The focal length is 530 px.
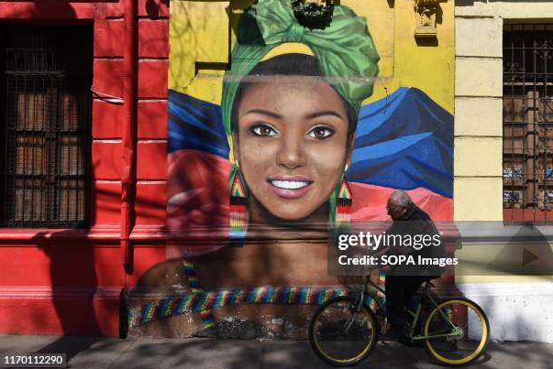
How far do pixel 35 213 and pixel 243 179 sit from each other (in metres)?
2.67

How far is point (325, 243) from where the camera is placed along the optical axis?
6.31 m

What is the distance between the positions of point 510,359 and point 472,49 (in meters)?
3.60

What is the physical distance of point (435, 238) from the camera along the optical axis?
5.26 meters

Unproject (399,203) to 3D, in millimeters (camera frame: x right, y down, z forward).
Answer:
(1188, 186, 5124)

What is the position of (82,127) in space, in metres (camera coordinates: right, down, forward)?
(-2.42, -0.71, 6.63)

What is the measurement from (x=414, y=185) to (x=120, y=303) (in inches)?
147

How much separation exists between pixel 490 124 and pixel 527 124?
2.15 ft

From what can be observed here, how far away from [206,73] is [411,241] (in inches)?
122

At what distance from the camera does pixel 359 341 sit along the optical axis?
17.2 ft

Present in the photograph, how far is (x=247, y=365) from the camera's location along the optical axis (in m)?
5.33

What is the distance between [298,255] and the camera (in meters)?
6.30

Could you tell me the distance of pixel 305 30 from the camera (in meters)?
6.41

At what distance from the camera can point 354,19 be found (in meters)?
6.43

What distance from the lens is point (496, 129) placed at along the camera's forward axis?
21.2 feet

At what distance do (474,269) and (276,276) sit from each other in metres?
2.38

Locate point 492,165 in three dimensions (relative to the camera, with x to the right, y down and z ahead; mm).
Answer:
(2614, -234, 6428)

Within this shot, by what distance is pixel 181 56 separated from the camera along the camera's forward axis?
6328 millimetres
